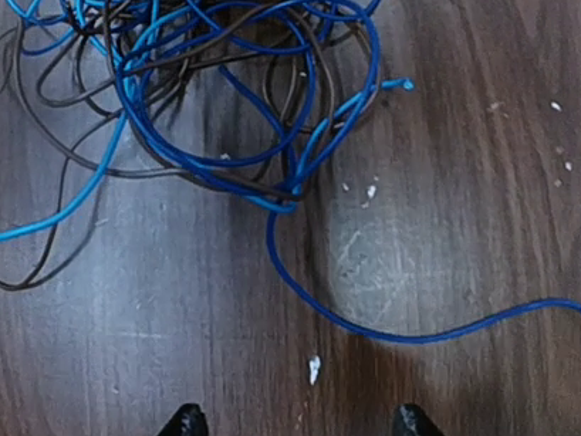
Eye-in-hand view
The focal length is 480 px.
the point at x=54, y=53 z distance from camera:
0.168 m.
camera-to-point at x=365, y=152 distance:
0.157 m.
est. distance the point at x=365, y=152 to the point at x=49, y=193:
0.116 m.
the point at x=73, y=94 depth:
0.166 m.
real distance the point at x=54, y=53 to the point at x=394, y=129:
0.134 m.
